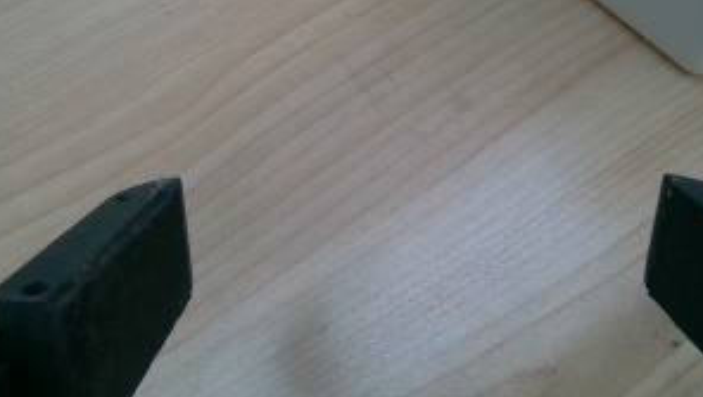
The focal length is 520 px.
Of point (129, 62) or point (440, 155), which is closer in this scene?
point (440, 155)

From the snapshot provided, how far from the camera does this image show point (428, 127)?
0.154 m

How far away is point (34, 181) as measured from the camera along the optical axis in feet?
0.555

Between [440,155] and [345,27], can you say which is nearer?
[440,155]

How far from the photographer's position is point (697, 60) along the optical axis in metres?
0.140

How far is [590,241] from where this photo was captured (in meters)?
0.133

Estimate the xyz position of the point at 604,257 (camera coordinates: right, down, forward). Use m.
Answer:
(0.064, 0.015, 0.130)

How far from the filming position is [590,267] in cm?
13.0

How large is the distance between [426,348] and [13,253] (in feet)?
0.417

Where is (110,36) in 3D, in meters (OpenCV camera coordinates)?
(-0.090, -0.060, 0.190)

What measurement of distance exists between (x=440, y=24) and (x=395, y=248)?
0.079 meters

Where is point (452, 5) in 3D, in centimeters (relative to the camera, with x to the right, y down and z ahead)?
(3.4, -6.6, 17.1)

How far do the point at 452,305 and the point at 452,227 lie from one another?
0.021m

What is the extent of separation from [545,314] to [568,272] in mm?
13

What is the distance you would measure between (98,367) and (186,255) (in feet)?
0.096

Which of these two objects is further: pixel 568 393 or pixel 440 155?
pixel 440 155

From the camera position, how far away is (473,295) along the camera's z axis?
0.433ft

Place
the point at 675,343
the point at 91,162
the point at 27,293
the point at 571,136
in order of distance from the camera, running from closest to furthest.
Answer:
the point at 27,293
the point at 675,343
the point at 571,136
the point at 91,162

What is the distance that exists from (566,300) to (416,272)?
38 millimetres

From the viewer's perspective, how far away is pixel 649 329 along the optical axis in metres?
0.122

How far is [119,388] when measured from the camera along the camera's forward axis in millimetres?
75

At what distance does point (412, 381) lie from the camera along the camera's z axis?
12.7 cm

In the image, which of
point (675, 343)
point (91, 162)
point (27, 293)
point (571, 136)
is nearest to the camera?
point (27, 293)
